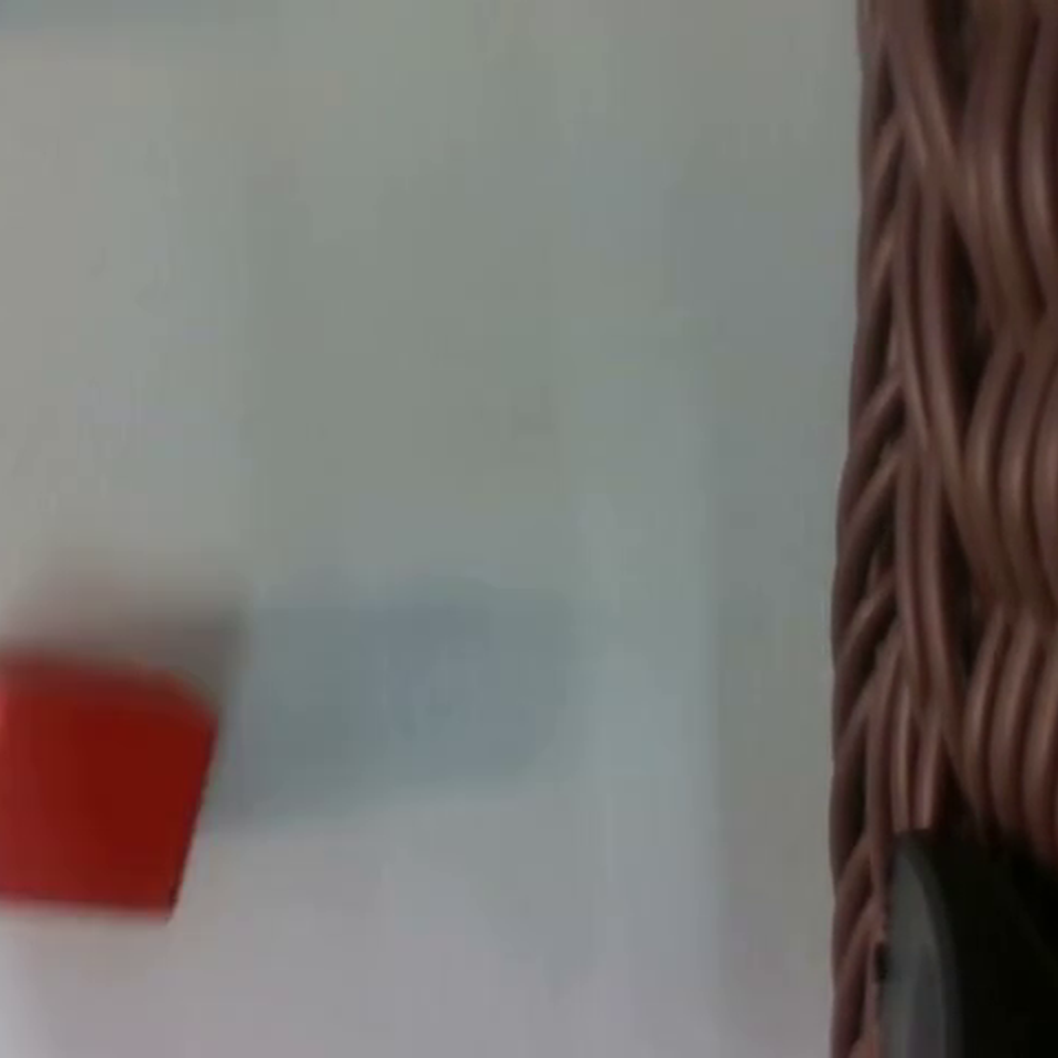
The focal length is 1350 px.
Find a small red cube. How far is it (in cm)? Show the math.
Position in the image: (80, 785)
Opposite edges: (60, 905), (100, 664)
Apparent span = √((100 - 60)² + (905 - 664)²) = 244 px
True span ≈ 3.3 cm
Depth = focal length × true span / apparent span = 1350 × 3.3 / 244 = 18.3 cm
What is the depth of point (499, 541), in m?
0.230
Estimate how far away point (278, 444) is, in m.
0.211
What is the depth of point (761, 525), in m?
0.253
